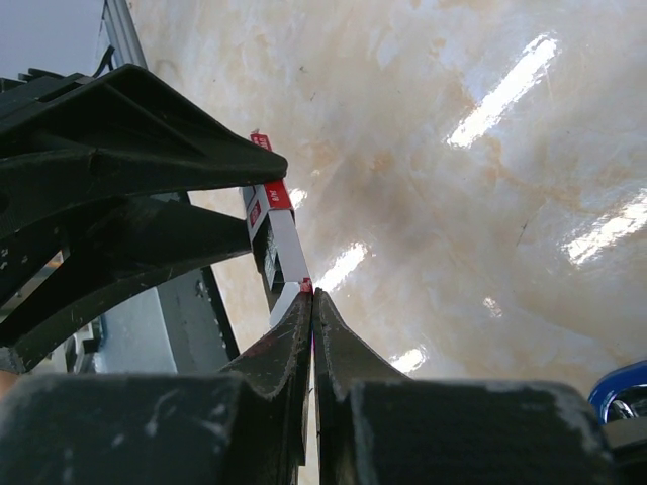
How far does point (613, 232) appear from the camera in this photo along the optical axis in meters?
0.127

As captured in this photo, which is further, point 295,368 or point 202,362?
point 202,362

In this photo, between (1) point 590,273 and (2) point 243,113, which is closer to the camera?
(1) point 590,273

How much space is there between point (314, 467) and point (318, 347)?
3.1 centimetres

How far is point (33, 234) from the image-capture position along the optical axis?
0.147 m

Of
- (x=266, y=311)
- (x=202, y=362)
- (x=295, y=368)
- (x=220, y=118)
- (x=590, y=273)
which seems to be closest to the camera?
(x=295, y=368)

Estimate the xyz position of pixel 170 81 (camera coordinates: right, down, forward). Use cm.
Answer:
(-17.0, -18.3, 43.8)

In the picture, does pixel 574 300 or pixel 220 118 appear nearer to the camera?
pixel 574 300

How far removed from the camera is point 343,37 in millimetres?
220

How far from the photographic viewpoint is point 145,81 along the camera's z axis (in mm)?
168

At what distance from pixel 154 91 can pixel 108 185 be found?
0.059m

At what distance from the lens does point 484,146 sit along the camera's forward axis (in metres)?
0.160

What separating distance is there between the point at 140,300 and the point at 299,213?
1.230 ft

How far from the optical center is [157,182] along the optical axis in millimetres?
146

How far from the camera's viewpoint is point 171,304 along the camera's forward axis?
43.8cm

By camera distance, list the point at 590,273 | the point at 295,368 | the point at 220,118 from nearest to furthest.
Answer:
the point at 295,368
the point at 590,273
the point at 220,118

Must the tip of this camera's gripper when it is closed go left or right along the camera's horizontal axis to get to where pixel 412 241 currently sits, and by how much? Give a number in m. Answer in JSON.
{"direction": "right", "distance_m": 0.046}

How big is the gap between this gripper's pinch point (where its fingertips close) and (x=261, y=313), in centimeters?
16.2

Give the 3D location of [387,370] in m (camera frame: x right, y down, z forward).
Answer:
(0.013, 0.025, 0.081)

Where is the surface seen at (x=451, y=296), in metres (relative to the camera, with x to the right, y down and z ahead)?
(0.056, 0.022, 0.174)

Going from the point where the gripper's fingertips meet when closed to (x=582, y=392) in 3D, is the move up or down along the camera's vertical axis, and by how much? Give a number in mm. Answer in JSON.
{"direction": "down", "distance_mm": 31}

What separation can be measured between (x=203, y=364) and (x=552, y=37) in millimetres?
363

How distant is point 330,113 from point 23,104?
149mm

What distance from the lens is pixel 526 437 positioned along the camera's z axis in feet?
0.103

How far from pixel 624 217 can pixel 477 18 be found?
0.316ft

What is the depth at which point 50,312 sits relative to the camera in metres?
0.148

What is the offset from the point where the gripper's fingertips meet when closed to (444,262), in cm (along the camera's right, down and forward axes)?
(5.8, -1.3, 2.7)
